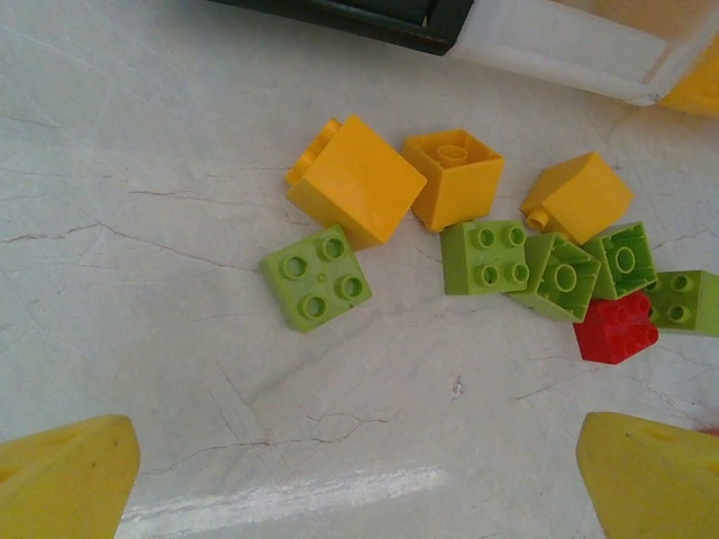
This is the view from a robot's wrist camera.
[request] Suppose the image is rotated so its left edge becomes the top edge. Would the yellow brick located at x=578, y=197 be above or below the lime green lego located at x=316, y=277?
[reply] below
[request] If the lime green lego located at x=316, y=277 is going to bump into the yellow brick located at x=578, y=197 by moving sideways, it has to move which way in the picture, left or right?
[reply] right
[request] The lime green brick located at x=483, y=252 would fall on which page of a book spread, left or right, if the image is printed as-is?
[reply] right
